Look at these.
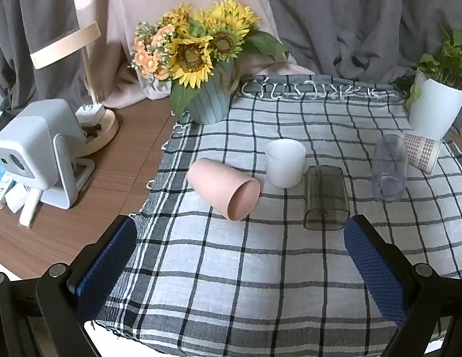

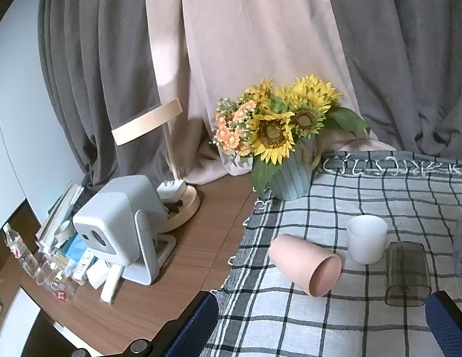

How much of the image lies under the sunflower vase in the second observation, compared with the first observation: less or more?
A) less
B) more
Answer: A
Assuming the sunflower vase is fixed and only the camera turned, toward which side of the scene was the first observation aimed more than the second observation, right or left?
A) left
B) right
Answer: B
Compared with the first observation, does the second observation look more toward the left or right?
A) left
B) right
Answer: A
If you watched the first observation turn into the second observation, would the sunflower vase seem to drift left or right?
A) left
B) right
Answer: B
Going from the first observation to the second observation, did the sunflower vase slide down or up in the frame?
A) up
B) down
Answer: B
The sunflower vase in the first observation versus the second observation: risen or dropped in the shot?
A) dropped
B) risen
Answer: B
